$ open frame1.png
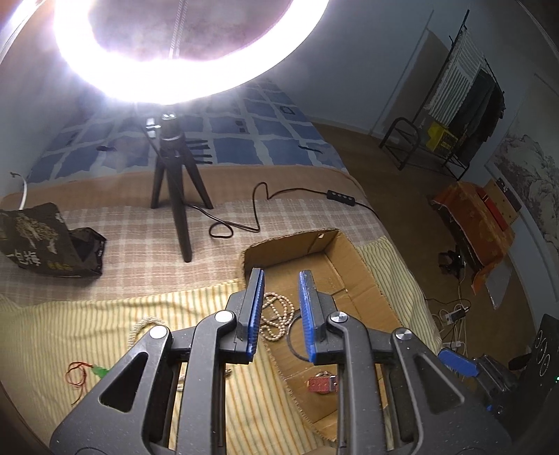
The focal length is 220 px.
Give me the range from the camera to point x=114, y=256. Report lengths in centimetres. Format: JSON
{"result_cm": 26}
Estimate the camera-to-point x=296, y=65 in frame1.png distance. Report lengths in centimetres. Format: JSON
{"result_cm": 124}
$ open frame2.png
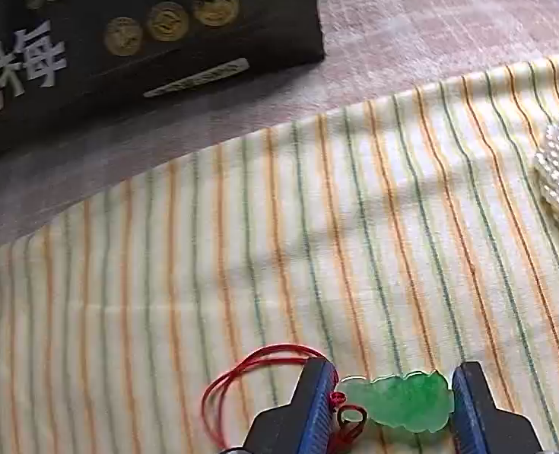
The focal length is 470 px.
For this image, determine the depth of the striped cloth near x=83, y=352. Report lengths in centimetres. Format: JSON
{"result_cm": 15}
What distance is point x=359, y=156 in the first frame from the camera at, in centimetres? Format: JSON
{"result_cm": 150}
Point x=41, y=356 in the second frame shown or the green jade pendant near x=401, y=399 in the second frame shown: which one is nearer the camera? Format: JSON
{"result": "green jade pendant near x=401, y=399 in the second frame shown"}
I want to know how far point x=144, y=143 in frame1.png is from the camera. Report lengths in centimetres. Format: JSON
{"result_cm": 46}
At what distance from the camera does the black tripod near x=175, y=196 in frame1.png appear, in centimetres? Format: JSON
{"result_cm": 25}
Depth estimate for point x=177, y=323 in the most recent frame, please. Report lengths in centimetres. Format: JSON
{"result_cm": 15}
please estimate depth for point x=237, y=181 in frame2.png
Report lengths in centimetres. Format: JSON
{"result_cm": 17}
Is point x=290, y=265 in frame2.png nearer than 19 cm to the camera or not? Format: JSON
{"result": true}
